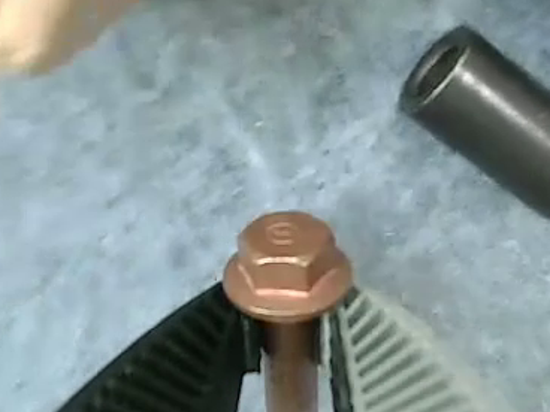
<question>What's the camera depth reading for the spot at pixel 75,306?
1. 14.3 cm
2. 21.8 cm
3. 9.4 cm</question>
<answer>1. 14.3 cm</answer>
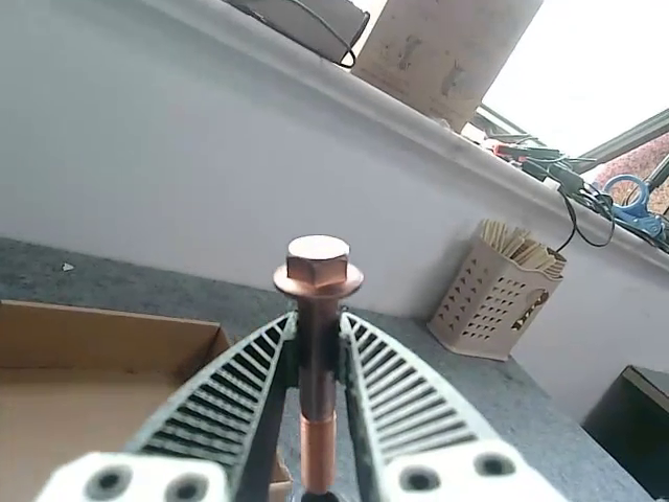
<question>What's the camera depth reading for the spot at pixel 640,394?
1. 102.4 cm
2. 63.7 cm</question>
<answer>1. 102.4 cm</answer>
